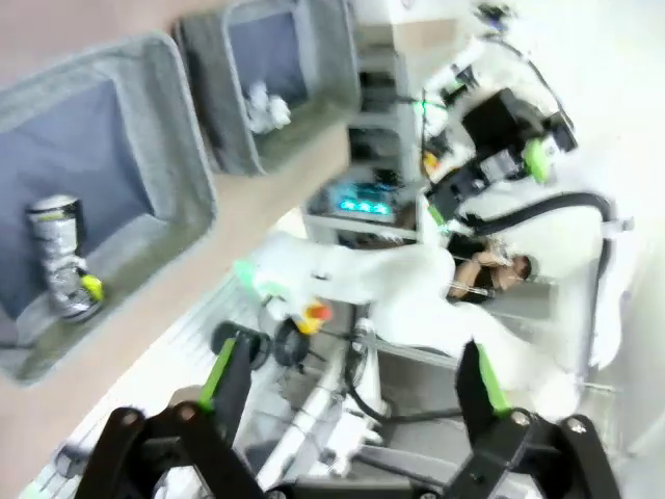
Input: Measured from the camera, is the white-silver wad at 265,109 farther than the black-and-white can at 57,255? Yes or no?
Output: Yes.
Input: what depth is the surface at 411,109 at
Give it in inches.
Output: Roughly 61.5 inches.
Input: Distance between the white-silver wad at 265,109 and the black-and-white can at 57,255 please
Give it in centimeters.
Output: That's roughly 33.4 centimeters.
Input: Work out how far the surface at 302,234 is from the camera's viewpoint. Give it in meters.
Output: It's roughly 2.332 meters from the lens.
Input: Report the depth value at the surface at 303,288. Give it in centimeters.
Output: Close to 78.2 centimeters.
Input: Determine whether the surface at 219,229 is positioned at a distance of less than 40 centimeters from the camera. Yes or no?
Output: No.
